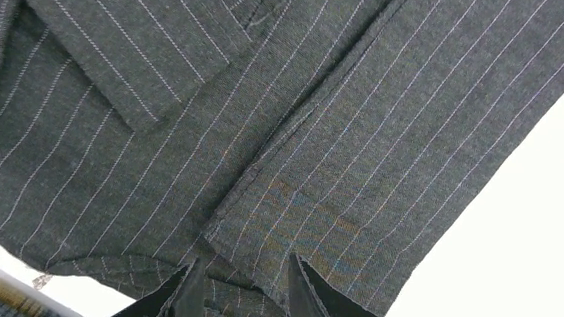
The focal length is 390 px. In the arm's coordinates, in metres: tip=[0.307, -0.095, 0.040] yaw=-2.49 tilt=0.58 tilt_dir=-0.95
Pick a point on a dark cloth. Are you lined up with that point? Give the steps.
Dark cloth: pixel (140, 125)
Where the gripper would land: (245, 249)
Gap right in the image ≈ -0.037 m
Gap up in the image ≈ 0.052 m
Image right, in the arm's axes = (cos(yaw), sin(yaw)) = (cos(-2.49), sin(-2.49)) = (-0.795, -0.606)
Image up, in the arm's axes = (-sin(yaw), cos(yaw)) = (0.606, -0.795)
Move = gap right * image right + gap up * image up = -0.037 * (-0.795, -0.606) + 0.052 * (0.606, -0.795) = (0.061, -0.019) m
Target = tip + move = (0.307, -0.095) + (0.061, -0.019) = (0.368, -0.114) m
Length of the move = sqrt(0.061^2 + (-0.019)^2) = 0.064 m
Lined up (within 0.02 m)? 0.064 >= 0.02, so no
